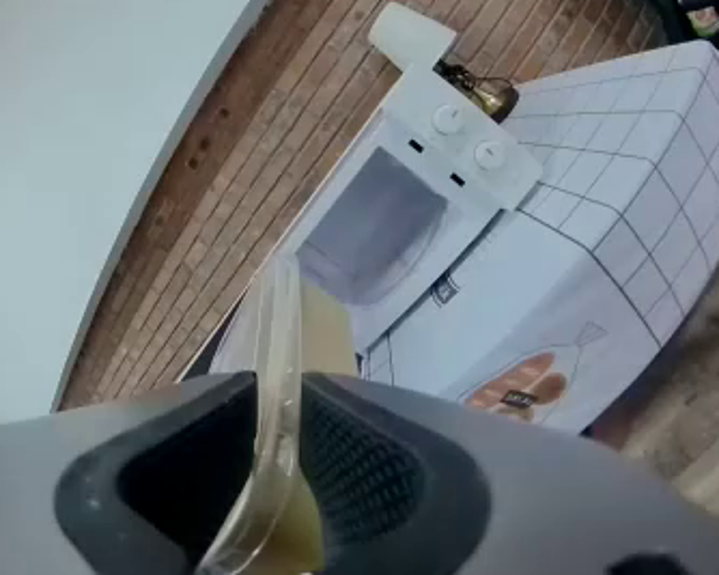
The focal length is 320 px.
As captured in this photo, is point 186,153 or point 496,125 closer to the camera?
point 496,125

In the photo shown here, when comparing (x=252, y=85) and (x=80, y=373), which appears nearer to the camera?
(x=252, y=85)

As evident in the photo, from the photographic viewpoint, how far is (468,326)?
44.2 cm

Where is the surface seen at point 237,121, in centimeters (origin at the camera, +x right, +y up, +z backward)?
(-34.2, 48.3, -81.8)

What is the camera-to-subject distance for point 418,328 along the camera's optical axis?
539mm

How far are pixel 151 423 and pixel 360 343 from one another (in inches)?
21.07

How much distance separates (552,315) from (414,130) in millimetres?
280

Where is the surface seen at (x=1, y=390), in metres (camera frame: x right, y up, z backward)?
(-2.003, -0.758, -1.196)

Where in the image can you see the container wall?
[274,429]

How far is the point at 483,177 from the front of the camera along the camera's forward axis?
441 mm

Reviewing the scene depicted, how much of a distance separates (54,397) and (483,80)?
2.17m

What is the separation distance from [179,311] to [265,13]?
3.489ft

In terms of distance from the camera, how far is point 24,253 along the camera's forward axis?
81.9cm

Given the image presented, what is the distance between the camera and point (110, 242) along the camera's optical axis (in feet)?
2.72

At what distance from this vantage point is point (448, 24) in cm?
72.3

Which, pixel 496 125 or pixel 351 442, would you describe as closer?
pixel 351 442

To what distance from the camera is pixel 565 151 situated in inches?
17.37

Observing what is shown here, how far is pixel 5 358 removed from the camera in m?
1.07
